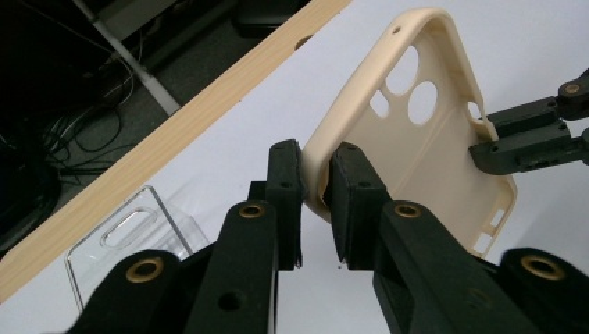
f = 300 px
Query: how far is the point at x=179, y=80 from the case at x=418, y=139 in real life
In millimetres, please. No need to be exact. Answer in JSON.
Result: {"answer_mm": 1589}
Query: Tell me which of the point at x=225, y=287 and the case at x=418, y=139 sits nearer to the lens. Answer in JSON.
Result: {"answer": "point at x=225, y=287"}
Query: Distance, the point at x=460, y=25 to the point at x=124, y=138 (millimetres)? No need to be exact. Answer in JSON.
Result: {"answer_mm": 1452}
